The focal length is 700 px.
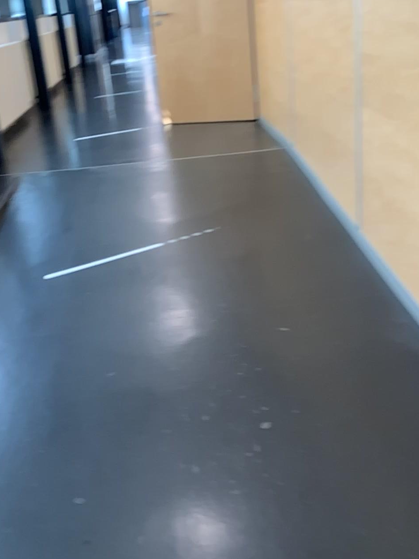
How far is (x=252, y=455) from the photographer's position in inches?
89.5

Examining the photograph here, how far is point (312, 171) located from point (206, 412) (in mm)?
2415

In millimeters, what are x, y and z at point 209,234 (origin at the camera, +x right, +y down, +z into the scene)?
(2, -256, 3928)

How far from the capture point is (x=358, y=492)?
6.86ft

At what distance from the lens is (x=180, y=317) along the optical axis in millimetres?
3106

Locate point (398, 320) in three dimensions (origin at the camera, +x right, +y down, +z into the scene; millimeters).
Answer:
(791, 169, 2941)

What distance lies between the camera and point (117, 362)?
2.81 metres

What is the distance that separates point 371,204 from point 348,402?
1.22 metres

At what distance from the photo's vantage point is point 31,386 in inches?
106

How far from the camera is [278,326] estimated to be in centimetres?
297

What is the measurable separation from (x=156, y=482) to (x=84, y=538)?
281 mm

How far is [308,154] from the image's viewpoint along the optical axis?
4506 millimetres

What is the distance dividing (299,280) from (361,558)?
1630 millimetres

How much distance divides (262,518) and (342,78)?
236 cm

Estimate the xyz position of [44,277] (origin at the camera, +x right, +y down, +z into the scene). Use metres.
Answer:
(-0.84, -0.01, 3.56)

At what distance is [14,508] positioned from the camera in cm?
214

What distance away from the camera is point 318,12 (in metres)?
3.91
